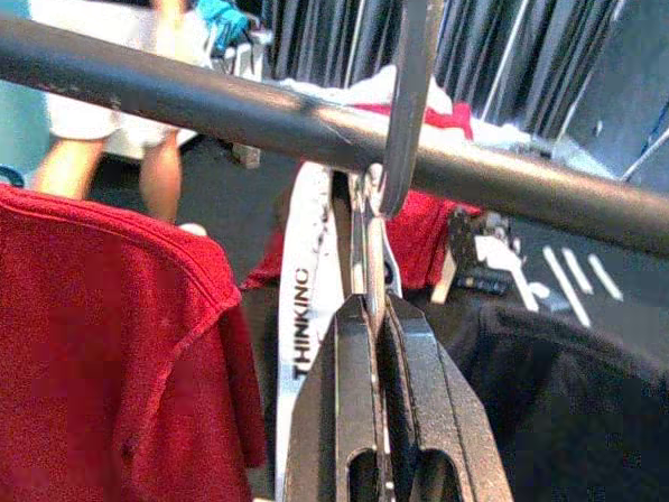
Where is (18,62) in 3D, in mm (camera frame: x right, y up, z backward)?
(-91, 55, -131)

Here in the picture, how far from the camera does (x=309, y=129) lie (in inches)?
5.05

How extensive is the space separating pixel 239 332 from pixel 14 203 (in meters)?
0.163

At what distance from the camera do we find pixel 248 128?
13.1 centimetres

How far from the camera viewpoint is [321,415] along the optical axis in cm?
7.1

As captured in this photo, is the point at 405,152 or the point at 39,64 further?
the point at 39,64

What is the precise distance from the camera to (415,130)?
0.067m

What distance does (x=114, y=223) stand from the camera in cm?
25.4

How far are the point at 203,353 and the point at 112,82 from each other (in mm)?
211

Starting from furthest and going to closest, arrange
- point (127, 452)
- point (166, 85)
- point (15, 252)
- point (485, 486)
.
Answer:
point (127, 452)
point (15, 252)
point (166, 85)
point (485, 486)

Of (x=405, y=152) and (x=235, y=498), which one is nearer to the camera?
(x=405, y=152)

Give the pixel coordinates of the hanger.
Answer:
[410,108]

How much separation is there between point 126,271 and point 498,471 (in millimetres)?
250

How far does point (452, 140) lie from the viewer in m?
0.135

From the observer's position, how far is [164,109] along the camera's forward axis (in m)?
0.133

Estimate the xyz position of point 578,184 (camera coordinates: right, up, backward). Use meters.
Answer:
(0.071, 0.020, -0.132)

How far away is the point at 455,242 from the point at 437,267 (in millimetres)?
145

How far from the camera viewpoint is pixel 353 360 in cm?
7.9
